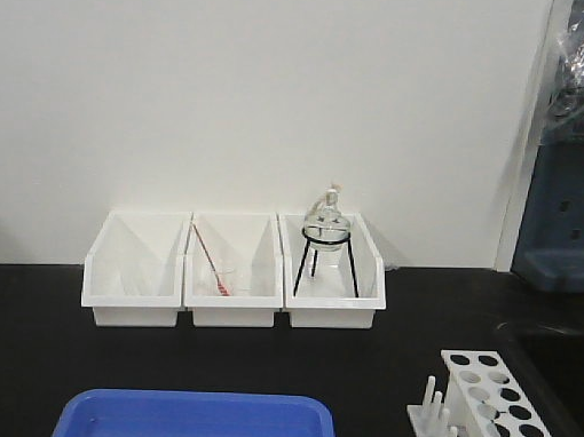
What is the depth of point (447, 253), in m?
1.09
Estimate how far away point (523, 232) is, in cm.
102.4
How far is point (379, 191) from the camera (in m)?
1.03
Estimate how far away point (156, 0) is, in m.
0.91
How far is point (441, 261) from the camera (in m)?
1.09
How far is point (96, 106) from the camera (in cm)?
98.0
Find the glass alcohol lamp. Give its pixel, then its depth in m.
(330, 229), 0.947 m
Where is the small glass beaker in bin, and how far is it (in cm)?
(225, 273), 104.4 cm
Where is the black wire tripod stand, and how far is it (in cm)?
(356, 288), 99.4 cm
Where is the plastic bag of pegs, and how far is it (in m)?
(573, 109), 0.875 m
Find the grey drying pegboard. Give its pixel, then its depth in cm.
(559, 247), 103.8 cm
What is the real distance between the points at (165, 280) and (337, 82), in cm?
46.5
